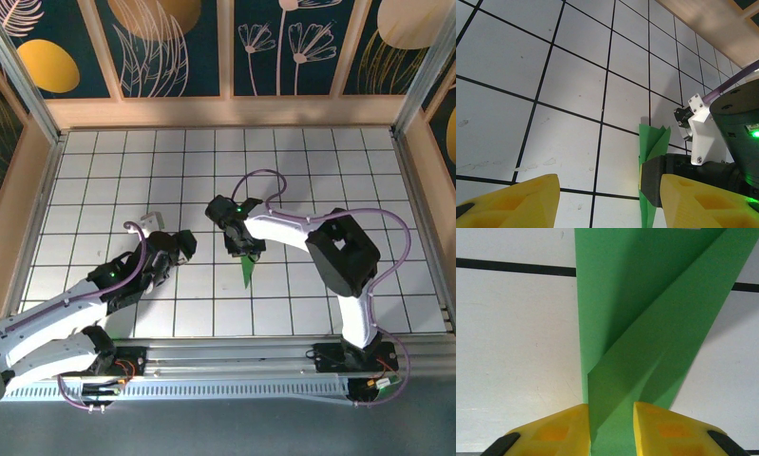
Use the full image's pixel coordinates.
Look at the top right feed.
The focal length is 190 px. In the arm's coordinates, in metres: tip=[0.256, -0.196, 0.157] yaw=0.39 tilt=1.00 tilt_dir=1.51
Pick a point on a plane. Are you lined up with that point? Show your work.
Plane: pixel (651, 142)
Spot straight below the gripper: (533, 189)
Offset right in the image ≈ 0.185 m
Offset up in the image ≈ 0.077 m
Image right, in the arm's axes = (cos(yaw), sin(yaw)) = (cos(0.39), sin(0.39)) = (0.925, 0.380)
Image up, in the arm's axes = (-sin(yaw), cos(yaw)) = (-0.380, 0.925)
Move = offset right × image right + offset up × image up = 0.185 × (0.925, 0.380) + 0.077 × (-0.380, 0.925) = (0.142, 0.142) m
Target = tip + move = (0.256, -0.196) + (0.142, 0.142) = (0.398, -0.054) m
Length of the move = √(0.142² + 0.142²) = 0.201 m
Lined up (within 0.02 m)? 0.201 ≥ 0.02, so no
